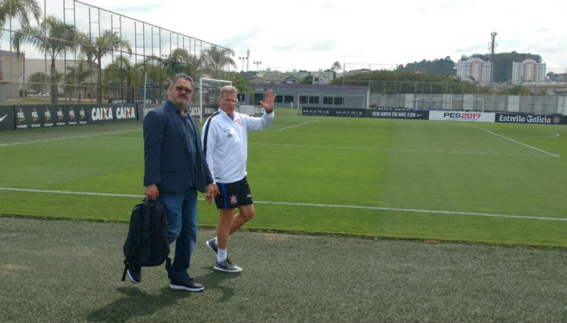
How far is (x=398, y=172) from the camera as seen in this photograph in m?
14.4

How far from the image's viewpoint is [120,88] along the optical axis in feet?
134

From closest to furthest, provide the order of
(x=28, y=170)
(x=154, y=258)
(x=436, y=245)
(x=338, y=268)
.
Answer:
(x=154, y=258)
(x=338, y=268)
(x=436, y=245)
(x=28, y=170)

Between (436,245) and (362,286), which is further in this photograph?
(436,245)

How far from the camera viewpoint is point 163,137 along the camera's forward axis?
4.95 meters

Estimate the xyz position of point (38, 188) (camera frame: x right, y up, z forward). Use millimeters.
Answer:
(-4503, -490, 10430)

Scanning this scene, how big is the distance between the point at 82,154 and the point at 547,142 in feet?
68.8

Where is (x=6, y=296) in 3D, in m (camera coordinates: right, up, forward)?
(-2.37, -1.16, 4.87)

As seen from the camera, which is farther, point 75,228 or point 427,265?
point 75,228

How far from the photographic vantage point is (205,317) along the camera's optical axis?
15.0 feet

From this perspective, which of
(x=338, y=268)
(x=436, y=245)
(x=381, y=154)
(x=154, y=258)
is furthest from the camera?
(x=381, y=154)

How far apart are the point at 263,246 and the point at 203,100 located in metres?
40.4

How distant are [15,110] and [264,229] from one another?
859 inches

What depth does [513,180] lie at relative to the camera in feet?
43.8

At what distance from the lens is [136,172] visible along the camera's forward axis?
12.9 metres

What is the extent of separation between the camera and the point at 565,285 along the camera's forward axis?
217 inches

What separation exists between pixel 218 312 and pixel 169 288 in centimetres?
80

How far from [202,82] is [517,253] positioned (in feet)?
112

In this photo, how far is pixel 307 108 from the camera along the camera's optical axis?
6047 cm

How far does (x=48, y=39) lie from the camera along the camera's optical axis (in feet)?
109

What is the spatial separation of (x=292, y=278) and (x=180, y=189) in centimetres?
146

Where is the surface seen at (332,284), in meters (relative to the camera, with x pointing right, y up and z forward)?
(0.46, -1.17, 5.44)

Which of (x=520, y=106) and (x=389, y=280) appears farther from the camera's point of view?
(x=520, y=106)
